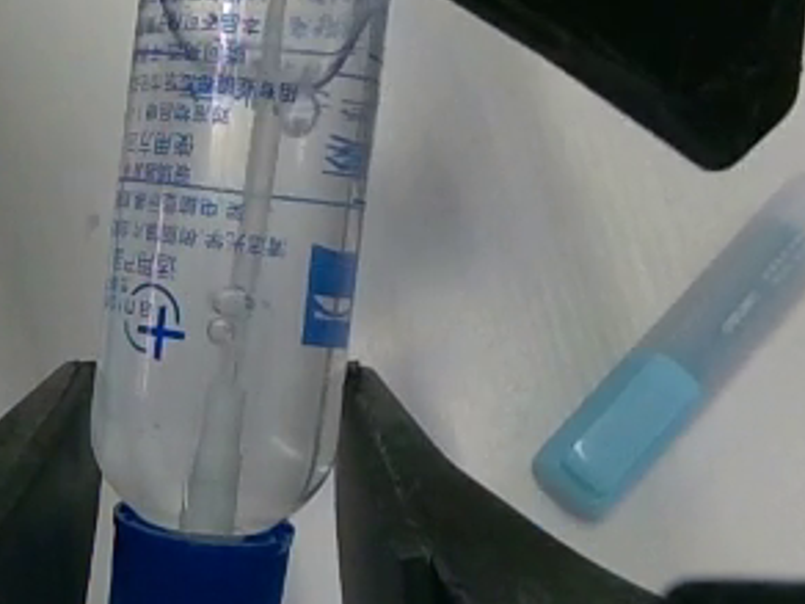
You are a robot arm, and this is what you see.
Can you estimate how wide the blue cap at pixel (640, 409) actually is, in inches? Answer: It measures about 0.9 inches.
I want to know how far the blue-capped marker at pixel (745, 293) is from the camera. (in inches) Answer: That's 11.6 inches.
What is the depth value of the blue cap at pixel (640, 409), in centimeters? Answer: The blue cap at pixel (640, 409) sits about 28.4 centimeters away.
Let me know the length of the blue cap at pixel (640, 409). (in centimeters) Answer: 4.9 centimeters, roughly.
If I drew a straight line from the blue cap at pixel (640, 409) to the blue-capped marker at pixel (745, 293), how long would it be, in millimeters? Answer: Just about 45 millimeters.
